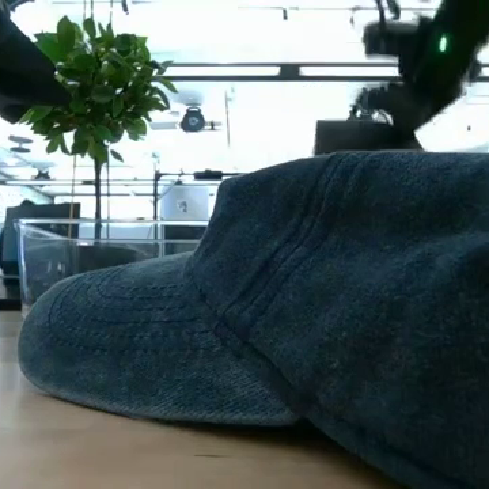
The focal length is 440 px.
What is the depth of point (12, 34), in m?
0.296
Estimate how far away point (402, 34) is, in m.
0.452
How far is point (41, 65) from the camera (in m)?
0.299
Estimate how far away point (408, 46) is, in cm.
44.8
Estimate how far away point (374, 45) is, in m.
0.458
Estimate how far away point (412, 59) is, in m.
0.452
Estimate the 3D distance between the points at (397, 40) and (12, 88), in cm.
36.2
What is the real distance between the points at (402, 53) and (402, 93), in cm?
6.5
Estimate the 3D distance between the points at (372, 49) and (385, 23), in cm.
2.6
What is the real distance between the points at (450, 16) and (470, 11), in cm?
1.7
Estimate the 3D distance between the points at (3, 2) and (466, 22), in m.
0.401
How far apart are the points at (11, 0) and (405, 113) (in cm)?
35.4
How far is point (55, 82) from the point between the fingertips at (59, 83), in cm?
2.3
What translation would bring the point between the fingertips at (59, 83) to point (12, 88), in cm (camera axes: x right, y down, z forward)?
-4.4, -0.4, 2.2
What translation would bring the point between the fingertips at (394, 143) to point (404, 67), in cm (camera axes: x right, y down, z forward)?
-1.9, -6.0, -8.2
